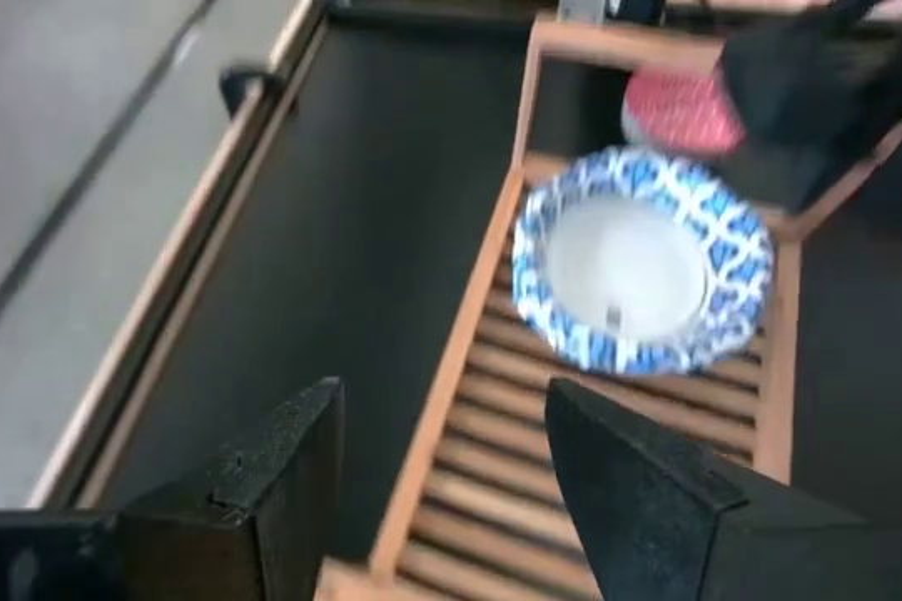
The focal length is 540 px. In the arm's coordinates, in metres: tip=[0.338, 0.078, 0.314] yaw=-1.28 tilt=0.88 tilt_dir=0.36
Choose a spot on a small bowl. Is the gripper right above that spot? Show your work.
Small bowl: pixel (643, 259)
Going straight down, the gripper lands at: (451, 556)
Gap right in the image ~ 0.167 m
Gap up in the image ~ 0.216 m
Image right, in the arm's axes = (cos(yaw), sin(yaw)) = (cos(-1.28), sin(-1.28)) = (0.287, -0.958)
Image up, in the arm's axes = (-sin(yaw), cos(yaw)) = (0.958, 0.287)
Move = gap right * image right + gap up * image up = 0.167 * (0.287, -0.958) + 0.216 * (0.958, 0.287) = (0.255, -0.098) m
Goal = tip + move = (0.338, 0.078) + (0.255, -0.098) = (0.593, -0.020) m
Length of the move = sqrt(0.255**2 + (-0.098)**2) = 0.273 m
Lined up (within 0.02 m)? 0.273 >= 0.02, so no
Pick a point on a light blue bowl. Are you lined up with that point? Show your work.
Light blue bowl: pixel (665, 182)
Going straight down, the gripper lands at: (451, 556)
Gap right in the image ~ 0.182 m
Gap up in the image ~ 0.262 m
Image right, in the arm's axes = (cos(yaw), sin(yaw)) = (cos(-1.28), sin(-1.28)) = (0.287, -0.958)
Image up, in the arm's axes = (-sin(yaw), cos(yaw)) = (0.958, 0.287)
Move = gap right * image right + gap up * image up = 0.182 * (0.287, -0.958) + 0.262 * (0.958, 0.287) = (0.303, -0.099) m
Goal = tip + move = (0.338, 0.078) + (0.303, -0.099) = (0.641, -0.021) m
Length of the move = sqrt(0.303**2 + (-0.099)**2) = 0.319 m
Lined up (within 0.02 m)? 0.319 >= 0.02, so no
